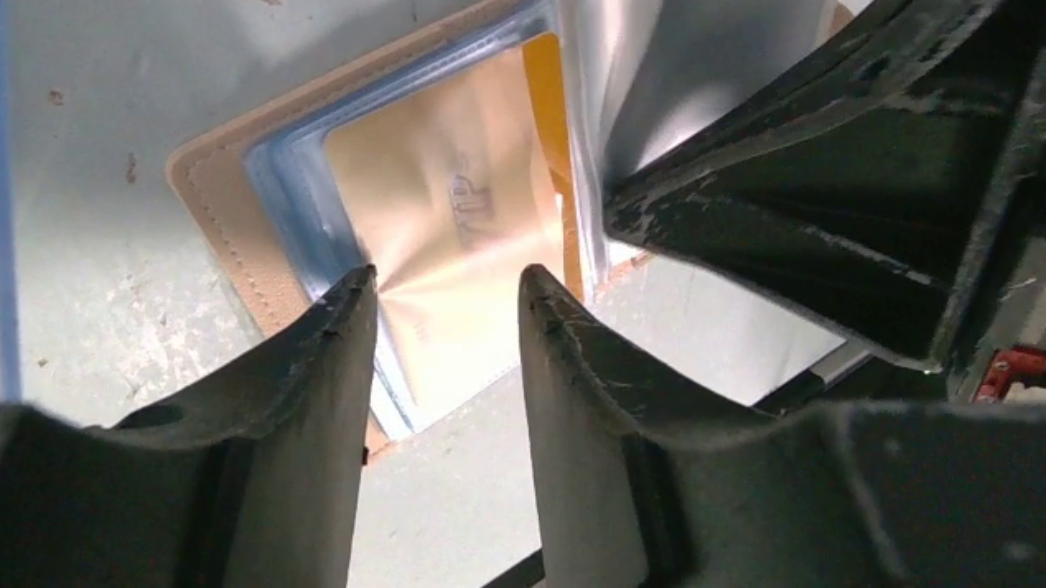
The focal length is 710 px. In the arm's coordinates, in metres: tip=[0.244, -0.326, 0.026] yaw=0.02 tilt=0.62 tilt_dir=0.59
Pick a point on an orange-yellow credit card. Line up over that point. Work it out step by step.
Orange-yellow credit card: pixel (547, 101)
Where the gripper would land: (411, 252)
Gap right in the picture ≈ 0.034 m
Gap up in the picture ≈ 0.029 m
Picture right, in the arm's axes = (cos(yaw), sin(yaw)) = (cos(0.02), sin(0.02)) = (1.000, 0.020)
Picture up, in the arm's axes = (-sin(yaw), cos(yaw)) = (-0.020, 1.000)
Move = gap right · picture right + gap up · picture up = 0.034 · (1.000, 0.020) + 0.029 · (-0.020, 1.000) = (0.033, 0.030) m
New position = tip + move = (0.244, -0.326) + (0.033, 0.030) = (0.277, -0.296) m
Distance to move = √(0.033² + 0.030²) = 0.045 m
Lined up already (within 0.02 m)? 0.045 ≥ 0.02, so no
